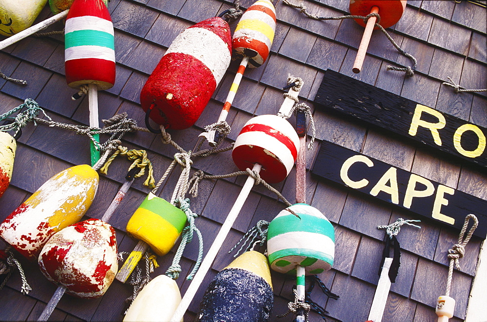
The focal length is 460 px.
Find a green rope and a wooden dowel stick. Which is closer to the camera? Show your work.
Green rope: pixel (185, 241), depth ≈ 117.1 cm
Wooden dowel stick: pixel (228, 100), depth ≈ 132.3 cm
Comparison: 117.1 < 132.3
Answer: green rope
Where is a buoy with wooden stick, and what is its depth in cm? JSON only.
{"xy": [188, 74], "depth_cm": 119.9}
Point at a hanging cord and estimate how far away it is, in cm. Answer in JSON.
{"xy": [240, 173], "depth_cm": 122.4}
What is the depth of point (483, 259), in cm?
124.1
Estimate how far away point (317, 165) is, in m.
1.298
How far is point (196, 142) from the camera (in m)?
1.322
